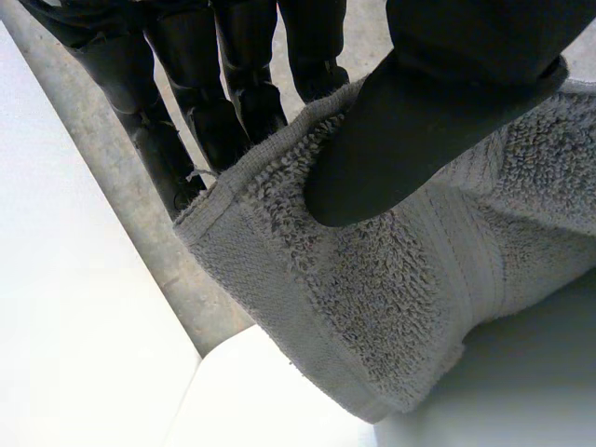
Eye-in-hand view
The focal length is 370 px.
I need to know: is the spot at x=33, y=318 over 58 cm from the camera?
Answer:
no
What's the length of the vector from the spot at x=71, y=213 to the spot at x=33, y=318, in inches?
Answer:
approx. 7.3 in
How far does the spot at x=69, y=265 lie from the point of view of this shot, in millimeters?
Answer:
approx. 418 mm
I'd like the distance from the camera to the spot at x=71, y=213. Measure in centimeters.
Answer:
approx. 47.6 cm
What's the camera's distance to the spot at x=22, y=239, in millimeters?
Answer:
approx. 368 mm
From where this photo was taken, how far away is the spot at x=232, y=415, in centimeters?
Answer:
approx. 40.1 cm
